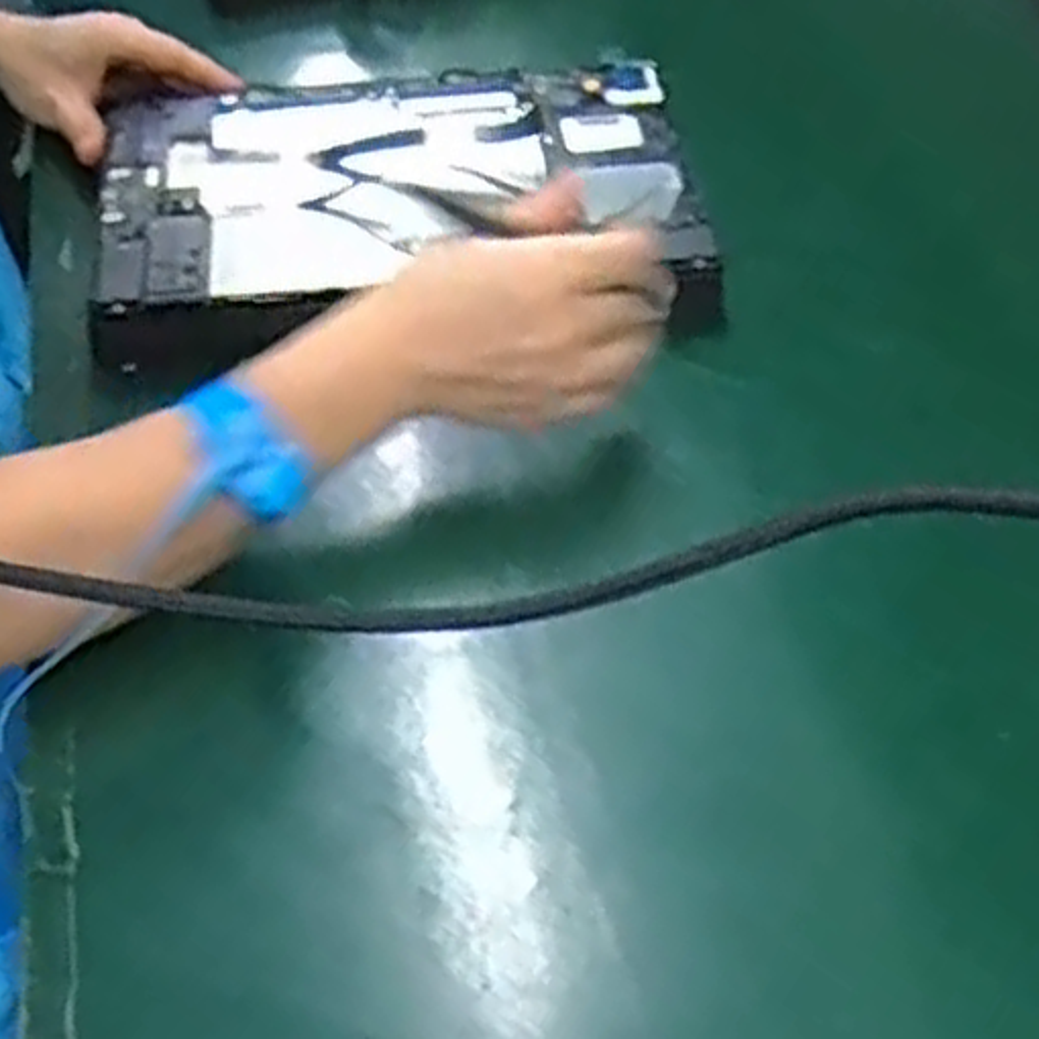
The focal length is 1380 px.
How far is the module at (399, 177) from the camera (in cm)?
57.9
